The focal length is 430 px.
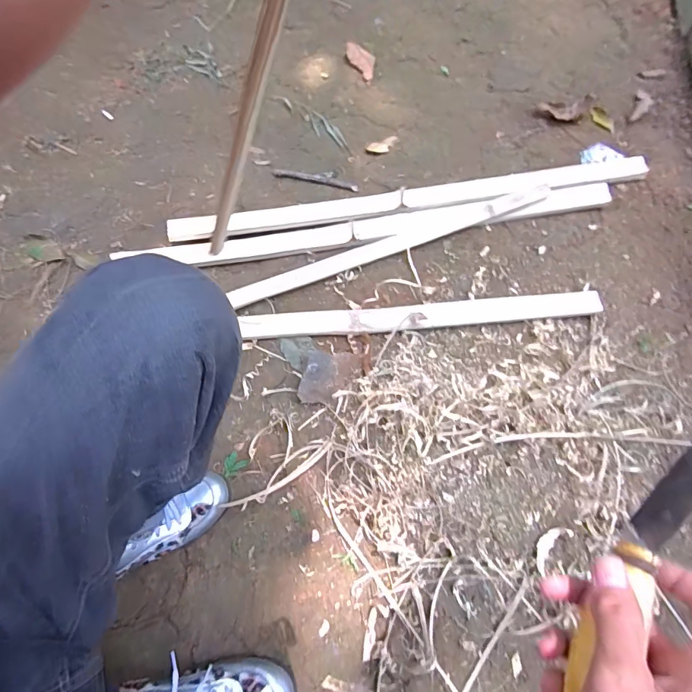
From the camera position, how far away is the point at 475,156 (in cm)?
91.3

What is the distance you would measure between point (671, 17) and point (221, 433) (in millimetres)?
1367

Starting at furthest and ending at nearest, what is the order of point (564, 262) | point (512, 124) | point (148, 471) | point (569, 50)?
point (569, 50), point (512, 124), point (564, 262), point (148, 471)

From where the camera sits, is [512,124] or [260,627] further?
[512,124]

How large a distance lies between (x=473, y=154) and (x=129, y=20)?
0.859 meters

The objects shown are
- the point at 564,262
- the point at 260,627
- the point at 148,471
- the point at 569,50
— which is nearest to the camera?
the point at 148,471

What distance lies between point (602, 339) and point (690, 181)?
16.90 inches

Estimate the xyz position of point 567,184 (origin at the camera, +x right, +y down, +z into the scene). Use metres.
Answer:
(0.415, -0.300, 0.858)

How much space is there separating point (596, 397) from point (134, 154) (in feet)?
3.052

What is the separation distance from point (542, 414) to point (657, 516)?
0.446 m

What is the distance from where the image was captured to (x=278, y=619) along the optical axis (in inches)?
21.65

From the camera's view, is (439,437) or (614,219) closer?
(439,437)

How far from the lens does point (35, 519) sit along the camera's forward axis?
0.946ft

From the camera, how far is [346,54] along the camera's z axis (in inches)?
39.66

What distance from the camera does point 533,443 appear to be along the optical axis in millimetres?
647

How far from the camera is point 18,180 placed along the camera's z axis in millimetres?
821

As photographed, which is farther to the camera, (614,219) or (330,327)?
(614,219)

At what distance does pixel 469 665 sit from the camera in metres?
0.538

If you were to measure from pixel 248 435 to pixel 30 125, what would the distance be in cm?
77.8

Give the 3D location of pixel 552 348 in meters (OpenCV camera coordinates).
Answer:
(0.332, 0.006, 0.717)

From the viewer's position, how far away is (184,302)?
0.264 m

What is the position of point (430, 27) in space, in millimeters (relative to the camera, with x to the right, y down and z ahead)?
(194, -735, 1077)

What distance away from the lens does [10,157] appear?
84.7 centimetres
